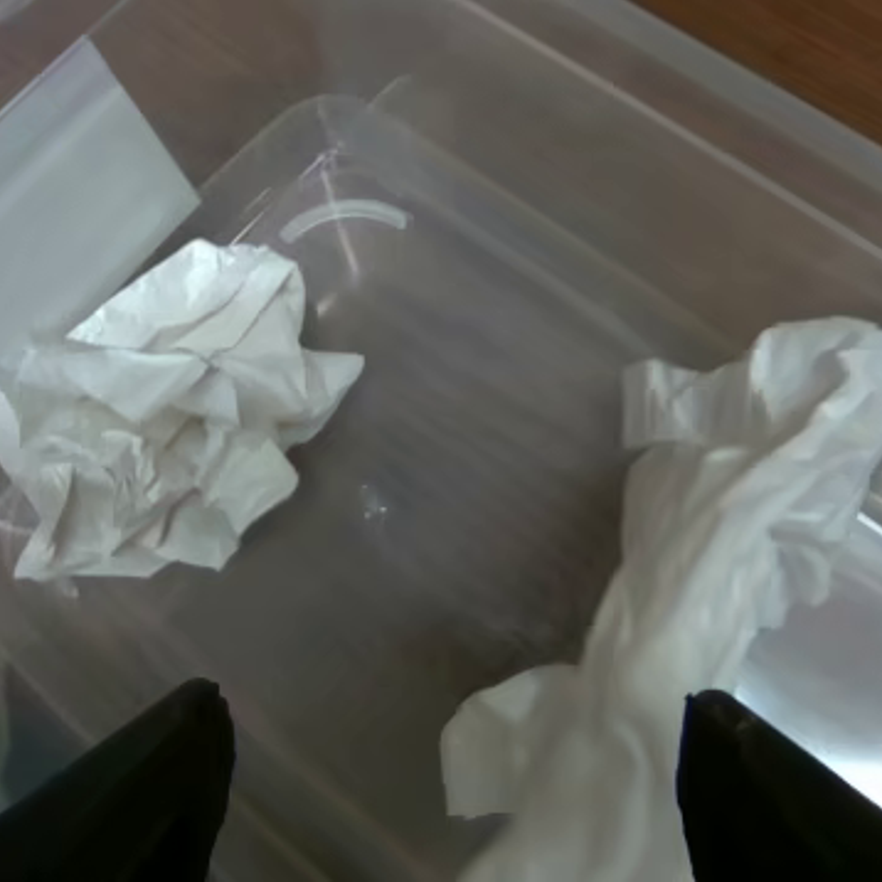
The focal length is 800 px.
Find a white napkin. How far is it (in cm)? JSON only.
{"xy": [141, 415], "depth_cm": 15.6}
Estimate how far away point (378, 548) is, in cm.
22.3
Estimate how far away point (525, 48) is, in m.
0.17
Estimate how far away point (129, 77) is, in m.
0.18
